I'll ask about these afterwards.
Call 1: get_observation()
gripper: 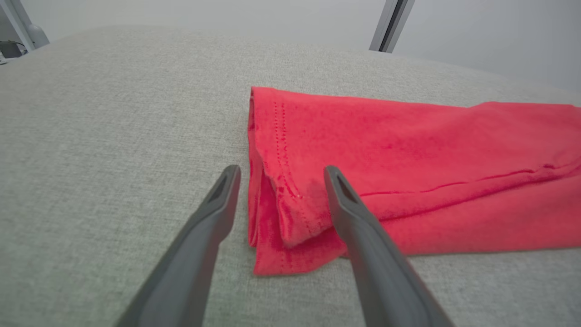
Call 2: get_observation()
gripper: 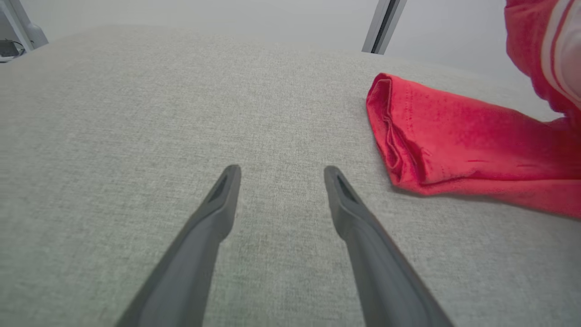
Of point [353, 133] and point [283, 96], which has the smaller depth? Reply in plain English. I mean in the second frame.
Point [353, 133], it seems.
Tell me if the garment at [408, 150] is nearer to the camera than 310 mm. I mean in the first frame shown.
yes
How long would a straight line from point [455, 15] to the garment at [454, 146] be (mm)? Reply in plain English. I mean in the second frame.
I get 645 mm.
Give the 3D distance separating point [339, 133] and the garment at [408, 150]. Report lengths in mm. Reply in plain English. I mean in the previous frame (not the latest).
My estimate is 54 mm.
